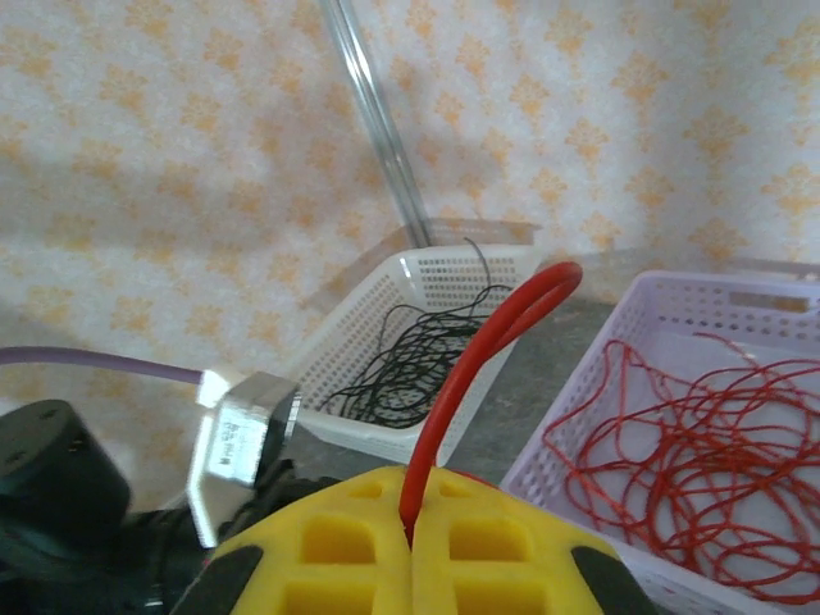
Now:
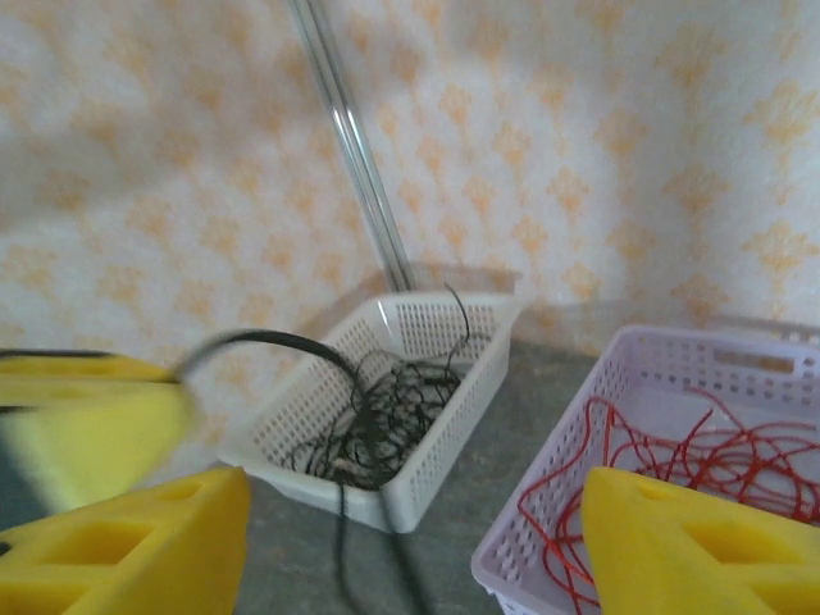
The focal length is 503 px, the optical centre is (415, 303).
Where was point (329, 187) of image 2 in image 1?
[349, 146]
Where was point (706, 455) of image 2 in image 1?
[720, 392]
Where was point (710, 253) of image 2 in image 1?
[728, 197]
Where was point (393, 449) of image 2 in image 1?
[422, 395]
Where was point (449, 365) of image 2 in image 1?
[471, 316]
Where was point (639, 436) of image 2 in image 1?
[657, 375]
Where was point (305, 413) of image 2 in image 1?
[336, 364]
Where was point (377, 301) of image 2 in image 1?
[399, 257]
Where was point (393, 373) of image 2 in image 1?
[418, 325]
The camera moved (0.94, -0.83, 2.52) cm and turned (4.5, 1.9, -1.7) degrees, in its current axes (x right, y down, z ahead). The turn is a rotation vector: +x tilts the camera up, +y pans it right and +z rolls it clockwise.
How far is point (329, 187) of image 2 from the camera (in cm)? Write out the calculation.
Same point in image 1: (349, 146)
Lens distortion: small
Corrected for the turn = (349, 146) rotated by (-4.5, -1.9, 1.7) degrees = (338, 186)
Disparity in x = 338 - 329 = 9 px, too small to triangulate
Depth ≈ 81.0 cm
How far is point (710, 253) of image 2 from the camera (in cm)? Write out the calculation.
Same point in image 1: (728, 197)
Lens distortion: small
Corrected for the turn = (728, 197) rotated by (-4.5, -1.9, 1.7) degrees = (704, 248)
Disparity in x = 704 - 710 = -6 px, too small to triangulate
Depth ≈ 51.6 cm
